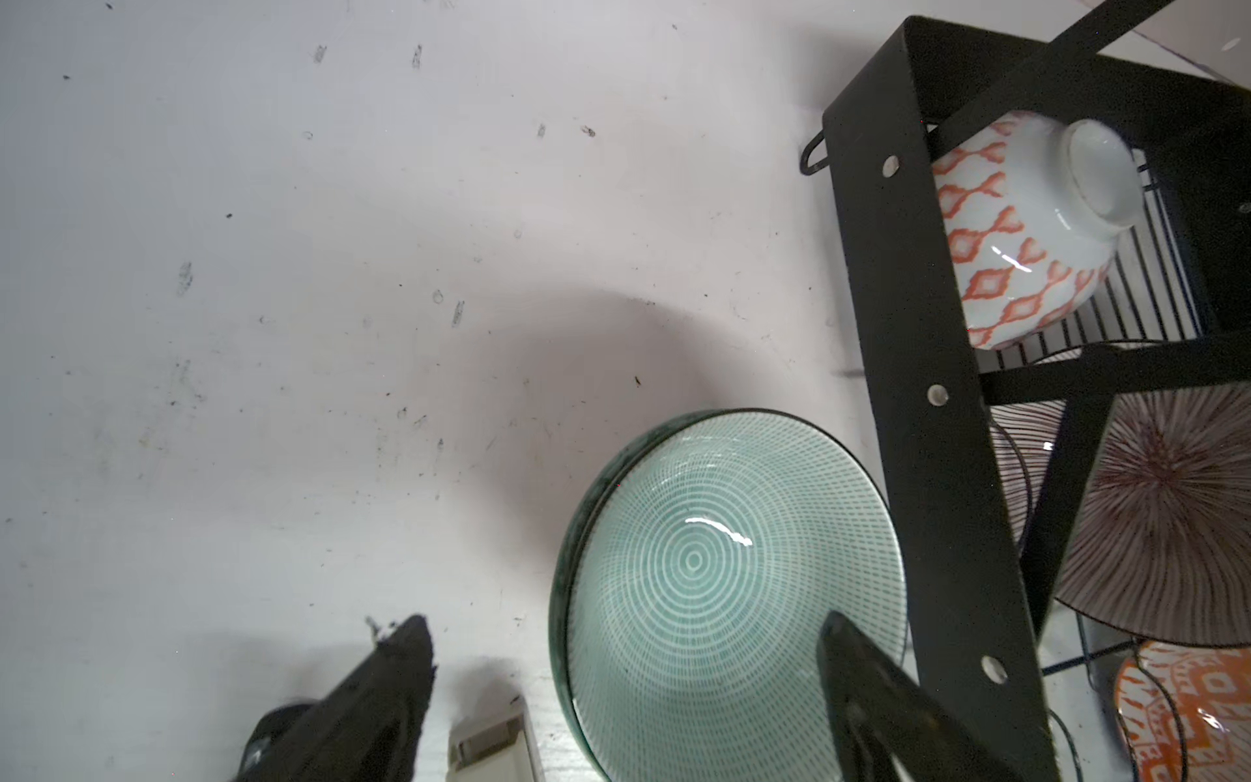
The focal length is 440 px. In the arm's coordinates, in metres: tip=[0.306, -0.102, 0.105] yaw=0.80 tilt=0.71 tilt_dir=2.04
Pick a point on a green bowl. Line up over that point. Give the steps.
Green bowl: pixel (732, 533)
Where the gripper would land: (589, 597)
Gap right in the image ≈ 0.064 m
Gap up in the image ≈ 0.010 m
Image right, in the arm's axes = (cos(yaw), sin(yaw)) = (cos(0.80), sin(0.80)) = (0.697, 0.717)
Image up, in the arm's axes = (-sin(yaw), cos(yaw)) = (-0.717, 0.697)
Move = gap right · image right + gap up · image up = 0.064 · (0.697, 0.717) + 0.010 · (-0.717, 0.697) = (0.037, 0.053) m
New position = tip + move = (0.306, -0.102) + (0.037, 0.053) = (0.343, -0.049) m
Distance to move = √(0.037² + 0.053²) = 0.065 m
Lined up to begin with (within 0.02 m)? 0.065 ≥ 0.02, so no
